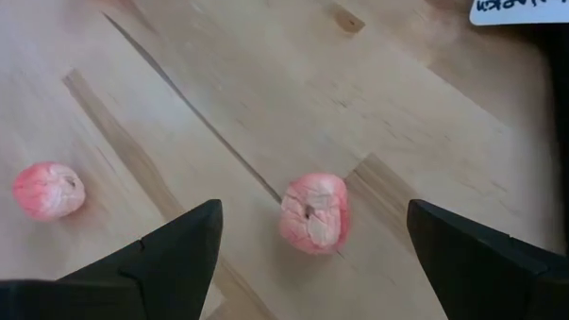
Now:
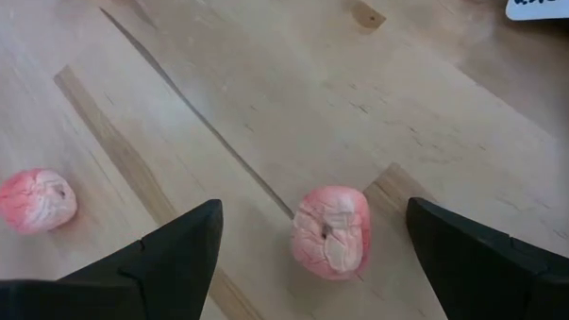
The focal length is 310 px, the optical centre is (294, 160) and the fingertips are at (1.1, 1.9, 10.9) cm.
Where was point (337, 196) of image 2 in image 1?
[318, 181]
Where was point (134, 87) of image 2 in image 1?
[137, 88]
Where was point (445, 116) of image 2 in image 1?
[416, 111]
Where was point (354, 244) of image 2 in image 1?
[332, 222]
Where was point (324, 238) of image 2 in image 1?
[307, 218]
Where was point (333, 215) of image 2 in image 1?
[315, 198]
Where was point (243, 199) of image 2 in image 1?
[238, 188]
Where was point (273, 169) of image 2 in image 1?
[263, 160]
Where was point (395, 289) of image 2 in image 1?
[372, 262]
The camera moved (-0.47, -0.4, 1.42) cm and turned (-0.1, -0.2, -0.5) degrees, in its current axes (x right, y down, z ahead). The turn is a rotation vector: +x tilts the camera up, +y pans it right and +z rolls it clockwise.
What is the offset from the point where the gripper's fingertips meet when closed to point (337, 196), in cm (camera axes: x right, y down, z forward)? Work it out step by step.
Match in image 1: (318, 181)
Lens distortion: small
Without the rotation = (318, 181) rotated by (0.1, 0.2, 0.5) degrees = (319, 181)
Shift in x = 319 - 337 = -18 px
Pixels from centre = 319 - 294 = 25 px
Depth = (focal length * move right - pixels from centre * move ahead) / shift = (310 * (-0.47) - 25 * 1.42) / (-18) = (-145.7 - 35.5) / (-18) = -181.2 / (-18) = 10.1 cm
Right of the camera = (x - centre x) * depth / focal length = (337 - 294) * 10.1 / 310 = 1.4 cm
Down from the camera = (y - centre y) * depth / focal length = (196 - 160) * 10.1 / 310 = 1.2 cm
From the fingertips = (right, down, depth) - fingertips = (1.4, 1.2, 10.1) - (1.1, 1.9, 10.9) = (0.3, -0.7, -0.8) cm
Between the fingers? yes
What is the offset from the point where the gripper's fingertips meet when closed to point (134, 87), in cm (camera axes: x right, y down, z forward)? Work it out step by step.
Match in image 1: (137, 88)
Lens distortion: small
Without the rotation = (137, 88) rotated by (0.1, 0.2, 0.5) degrees = (139, 86)
Shift in x = 139 - 134 = 5 px, too small to triangulate
Estimated depth ~ 15.1 cm
Right of the camera = (x - centre x) * depth / focal length = (134 - 294) * 15.1 / 310 = -7.8 cm
Down from the camera = (y - centre y) * depth / focal length = (87 - 160) * 15.1 / 310 = -3.6 cm
From the fingertips = (right, down, depth) - fingertips = (-7.8, -3.6, 15.1) - (1.1, 1.9, 10.9) = (-8.9, -5.5, 4.2) cm
Between the fingers? no
